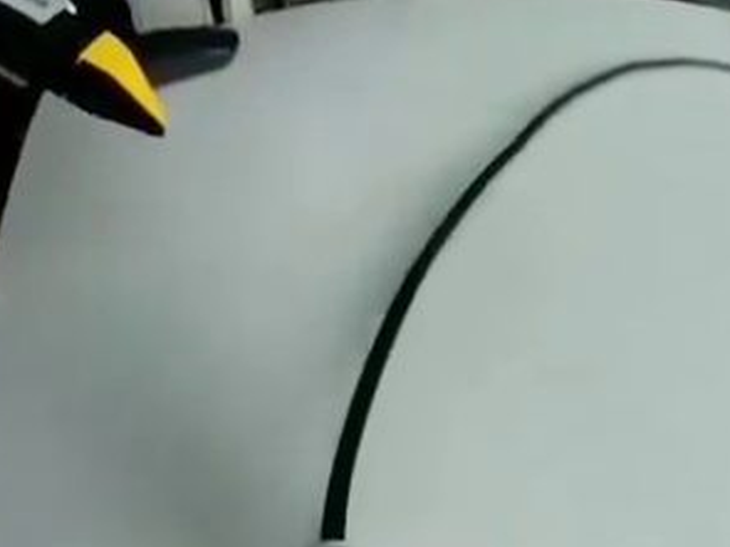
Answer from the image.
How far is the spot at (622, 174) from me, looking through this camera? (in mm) About 247 millimetres.
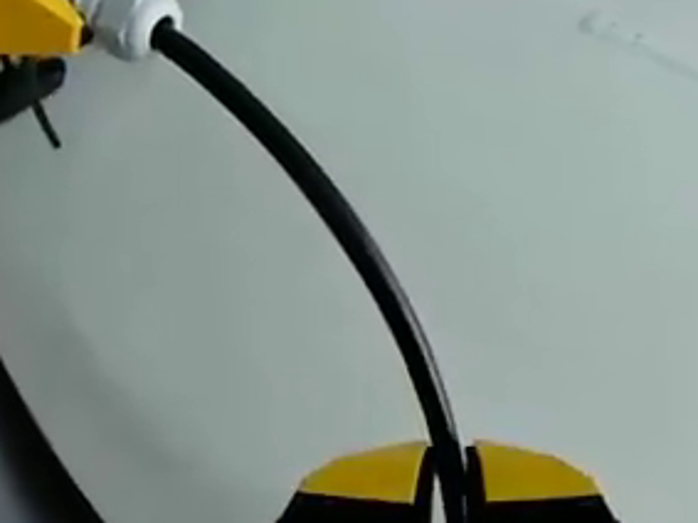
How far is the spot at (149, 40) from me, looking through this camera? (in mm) About 99 millimetres.
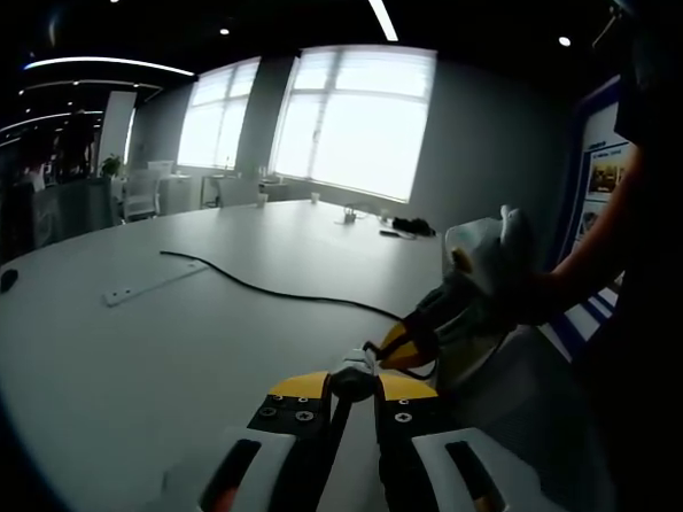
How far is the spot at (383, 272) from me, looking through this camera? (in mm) About 769 millimetres.
